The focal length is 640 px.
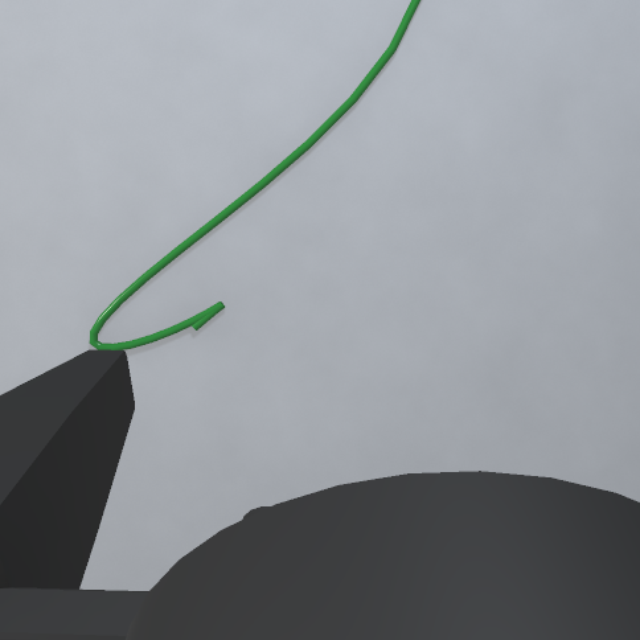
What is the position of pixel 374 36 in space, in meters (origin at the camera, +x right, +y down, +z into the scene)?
(0.029, -0.149, 0.333)

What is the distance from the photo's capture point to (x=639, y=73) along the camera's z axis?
342 millimetres

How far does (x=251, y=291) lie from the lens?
0.347 meters

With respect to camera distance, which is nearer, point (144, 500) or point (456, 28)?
point (456, 28)

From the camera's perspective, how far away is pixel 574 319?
35.8 cm

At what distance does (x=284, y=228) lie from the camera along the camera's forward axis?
1.127ft

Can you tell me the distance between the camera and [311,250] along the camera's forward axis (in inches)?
13.62

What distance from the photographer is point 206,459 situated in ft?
1.176

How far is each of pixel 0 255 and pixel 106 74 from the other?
0.110 metres

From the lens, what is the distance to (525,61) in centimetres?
33.8

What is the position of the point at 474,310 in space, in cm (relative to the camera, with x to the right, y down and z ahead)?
(8.6, -0.6, 35.5)

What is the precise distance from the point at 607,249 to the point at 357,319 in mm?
145

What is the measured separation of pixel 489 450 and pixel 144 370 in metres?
0.199

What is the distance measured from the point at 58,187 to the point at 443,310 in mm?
216

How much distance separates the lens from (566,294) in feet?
1.169

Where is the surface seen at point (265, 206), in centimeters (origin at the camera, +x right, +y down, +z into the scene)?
(-2.9, -6.1, 34.2)

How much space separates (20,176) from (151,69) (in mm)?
88

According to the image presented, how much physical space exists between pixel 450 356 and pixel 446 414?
0.033 meters

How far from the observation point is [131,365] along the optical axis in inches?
13.76
